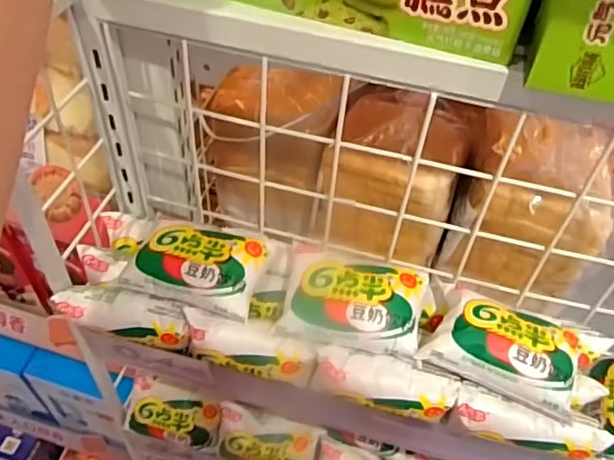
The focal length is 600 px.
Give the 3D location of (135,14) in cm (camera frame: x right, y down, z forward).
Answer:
(-9.9, -12.4, 35.0)

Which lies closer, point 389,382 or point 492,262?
point 389,382

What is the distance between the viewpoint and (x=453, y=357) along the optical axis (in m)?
0.374

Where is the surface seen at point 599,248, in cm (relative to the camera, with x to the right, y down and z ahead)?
(21.3, 1.4, 43.7)

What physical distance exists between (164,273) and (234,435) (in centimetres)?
21.0

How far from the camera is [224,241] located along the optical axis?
1.371ft

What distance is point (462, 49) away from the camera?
1.029 ft

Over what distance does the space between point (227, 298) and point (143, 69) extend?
0.163 meters

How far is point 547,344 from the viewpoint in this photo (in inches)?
14.77

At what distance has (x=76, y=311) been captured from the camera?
41.0 centimetres

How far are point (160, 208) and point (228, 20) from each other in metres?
0.215

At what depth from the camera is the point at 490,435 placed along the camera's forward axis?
0.385 meters

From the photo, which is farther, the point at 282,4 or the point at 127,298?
the point at 127,298

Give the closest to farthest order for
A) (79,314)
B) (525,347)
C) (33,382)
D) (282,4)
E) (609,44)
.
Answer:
(609,44) → (282,4) → (525,347) → (79,314) → (33,382)

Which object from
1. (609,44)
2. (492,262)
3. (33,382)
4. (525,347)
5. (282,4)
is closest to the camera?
(609,44)

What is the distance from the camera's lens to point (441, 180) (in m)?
0.449

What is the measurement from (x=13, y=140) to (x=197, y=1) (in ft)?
0.451

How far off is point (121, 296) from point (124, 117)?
0.409ft

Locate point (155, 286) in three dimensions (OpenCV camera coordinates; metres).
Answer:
(-0.104, 0.039, 0.409)

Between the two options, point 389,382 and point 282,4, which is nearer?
point 282,4

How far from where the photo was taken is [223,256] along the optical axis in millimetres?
409

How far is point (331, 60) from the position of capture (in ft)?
1.114

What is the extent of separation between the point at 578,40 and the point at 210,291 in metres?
0.258
